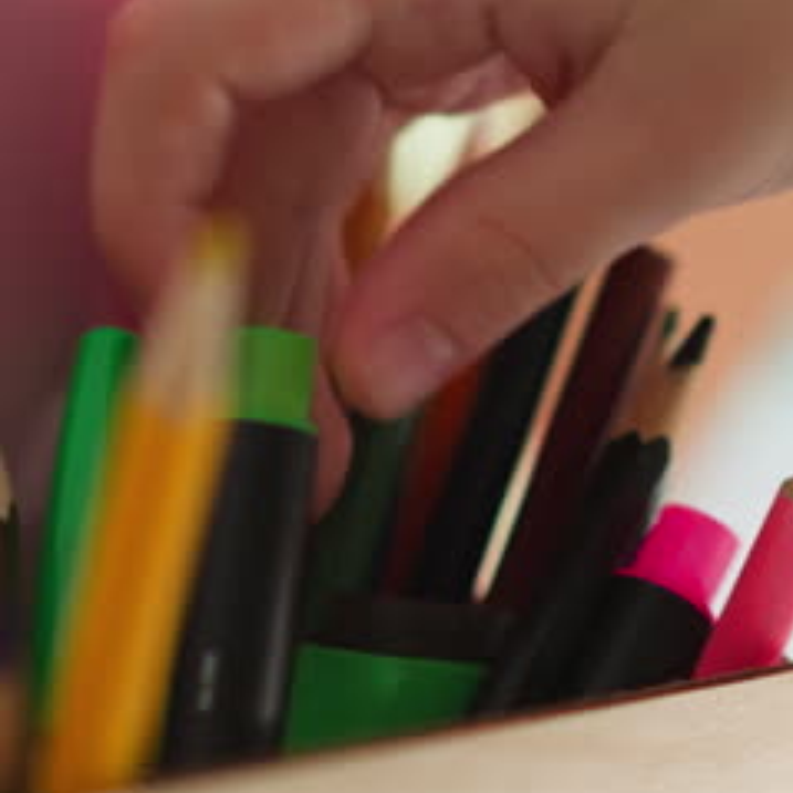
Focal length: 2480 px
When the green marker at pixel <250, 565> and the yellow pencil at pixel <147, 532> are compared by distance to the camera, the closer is the yellow pencil.
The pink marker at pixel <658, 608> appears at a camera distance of 31 cm.
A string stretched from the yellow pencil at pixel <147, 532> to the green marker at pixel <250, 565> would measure 4 cm.
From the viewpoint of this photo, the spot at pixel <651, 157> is 31 cm away.
